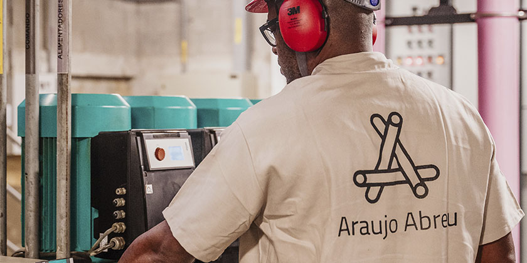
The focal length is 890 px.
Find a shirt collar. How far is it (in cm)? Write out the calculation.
Pixel: (354, 64)
Edges: (313, 70), (391, 60)
Size in pixels = √((391 − 313)² + (70 − 60)²) = 79 px
Real size ≈ 16.0 cm
Distance = focal length × real size ÷ size in pixels = 890 × 16.0 ÷ 79 = 180.3 cm
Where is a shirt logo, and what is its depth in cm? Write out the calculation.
Pixel: (393, 163)
Edges: (381, 115), (416, 197)
Size in pixels = √((416 − 381)² + (197 − 115)²) = 89 px
Real size ≈ 18.0 cm
Distance = focal length × real size ÷ size in pixels = 890 × 18.0 ÷ 89 = 180.0 cm
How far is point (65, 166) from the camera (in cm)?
216.1
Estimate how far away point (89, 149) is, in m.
2.275
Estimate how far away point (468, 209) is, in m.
1.865
